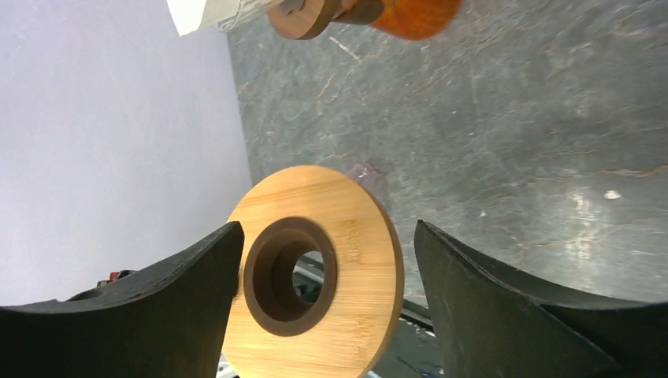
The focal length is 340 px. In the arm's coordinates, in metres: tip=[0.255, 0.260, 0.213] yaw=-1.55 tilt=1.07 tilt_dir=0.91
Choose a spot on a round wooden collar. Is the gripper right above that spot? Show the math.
Round wooden collar: pixel (307, 212)
Where the gripper would land: (363, 219)
Offset right in the image: about -0.031 m
Offset up in the image: about -0.003 m
Image right, in the arm's axes = (cos(yaw), sin(yaw)) = (cos(-1.55), sin(-1.55)) = (0.021, -1.000)
Image up, in the arm's axes = (-sin(yaw), cos(yaw)) = (1.000, 0.021)
Move = offset right * image right + offset up * image up = -0.031 * (0.021, -1.000) + (-0.003) * (1.000, 0.021) = (-0.004, 0.031) m
Goal = tip + move = (0.255, 0.260) + (-0.004, 0.031) = (0.251, 0.291) m
Distance to move = sqrt((-0.004)^2 + 0.031^2) = 0.031 m
Lined up (within 0.02 m)? 0.031 >= 0.02, so no
